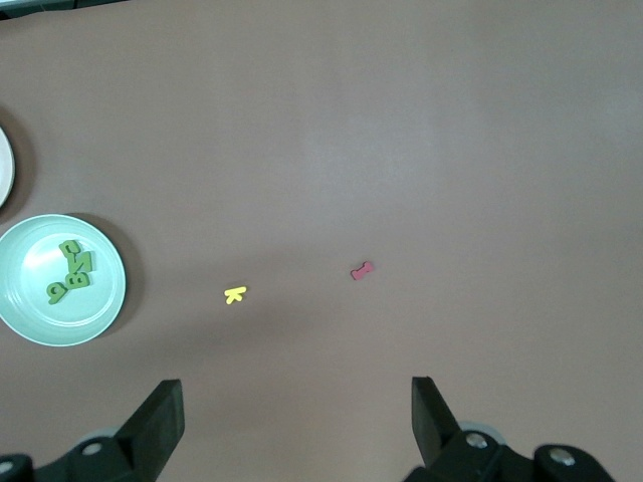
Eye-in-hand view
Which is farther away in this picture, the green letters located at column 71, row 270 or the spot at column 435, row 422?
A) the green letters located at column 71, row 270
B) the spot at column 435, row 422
A) the green letters located at column 71, row 270
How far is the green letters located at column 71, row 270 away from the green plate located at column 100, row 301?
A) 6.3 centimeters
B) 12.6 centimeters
A) 6.3 centimeters
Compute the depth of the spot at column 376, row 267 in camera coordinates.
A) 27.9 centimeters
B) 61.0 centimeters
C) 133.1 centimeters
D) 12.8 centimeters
B) 61.0 centimeters
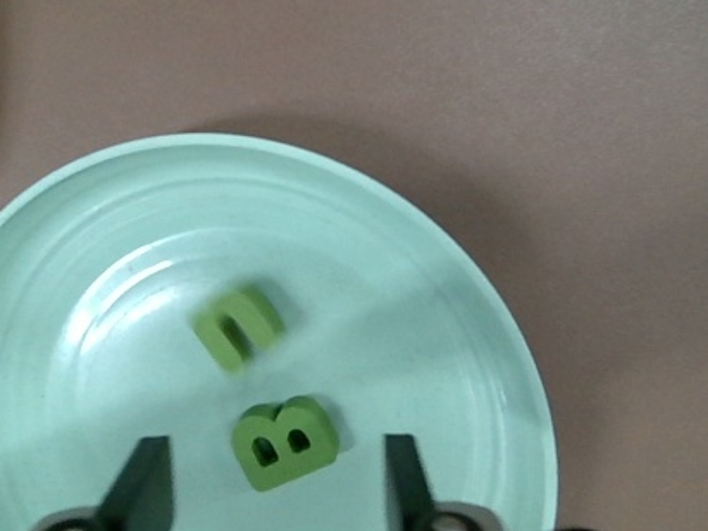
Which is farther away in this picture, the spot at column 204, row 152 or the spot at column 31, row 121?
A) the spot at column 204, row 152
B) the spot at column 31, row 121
B) the spot at column 31, row 121
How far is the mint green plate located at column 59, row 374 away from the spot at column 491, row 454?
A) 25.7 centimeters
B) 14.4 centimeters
B) 14.4 centimeters
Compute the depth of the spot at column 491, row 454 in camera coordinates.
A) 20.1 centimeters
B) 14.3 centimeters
A) 20.1 centimeters
